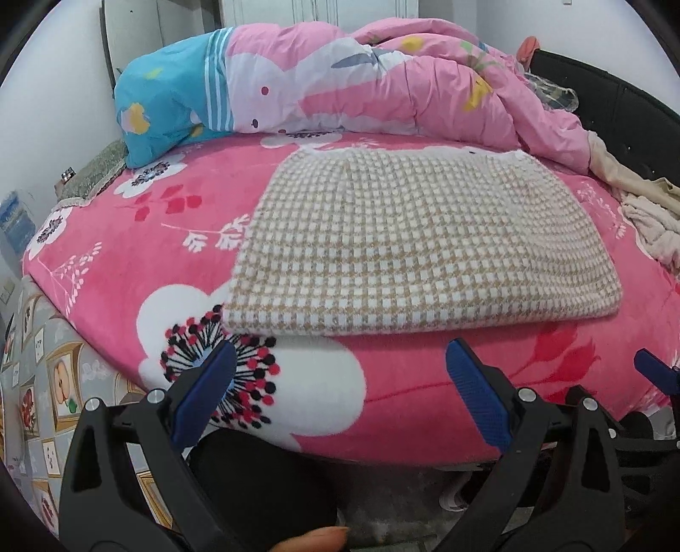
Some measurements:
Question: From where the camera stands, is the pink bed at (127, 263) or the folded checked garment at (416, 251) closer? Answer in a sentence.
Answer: Of the folded checked garment at (416, 251) and the pink bed at (127, 263), the one nearer the lens is the folded checked garment.

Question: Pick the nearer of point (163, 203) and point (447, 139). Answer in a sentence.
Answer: In the depth comparison of point (163, 203) and point (447, 139), the closer one is point (163, 203).

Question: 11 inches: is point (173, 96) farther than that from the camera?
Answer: Yes

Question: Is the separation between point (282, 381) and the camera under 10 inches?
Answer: Yes

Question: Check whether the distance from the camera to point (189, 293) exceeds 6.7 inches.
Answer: Yes

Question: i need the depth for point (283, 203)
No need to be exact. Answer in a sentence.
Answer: Point (283, 203) is at a depth of 11 inches.

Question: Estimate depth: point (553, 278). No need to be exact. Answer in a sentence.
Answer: Point (553, 278) is at a depth of 8 inches.

